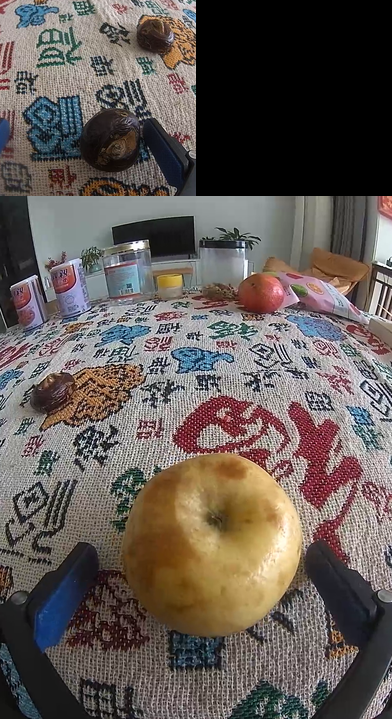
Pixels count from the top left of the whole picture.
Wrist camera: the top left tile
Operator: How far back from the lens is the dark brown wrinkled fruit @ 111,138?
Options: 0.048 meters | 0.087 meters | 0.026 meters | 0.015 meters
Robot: 0.087 meters
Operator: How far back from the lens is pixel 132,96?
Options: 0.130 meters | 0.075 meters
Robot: 0.130 meters
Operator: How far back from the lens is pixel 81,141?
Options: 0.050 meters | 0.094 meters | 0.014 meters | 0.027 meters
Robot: 0.094 meters
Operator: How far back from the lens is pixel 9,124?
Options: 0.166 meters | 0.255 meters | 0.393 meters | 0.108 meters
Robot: 0.108 meters
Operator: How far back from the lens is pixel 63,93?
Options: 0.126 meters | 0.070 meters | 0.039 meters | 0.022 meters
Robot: 0.126 meters
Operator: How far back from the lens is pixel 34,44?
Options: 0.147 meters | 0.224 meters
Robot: 0.147 meters
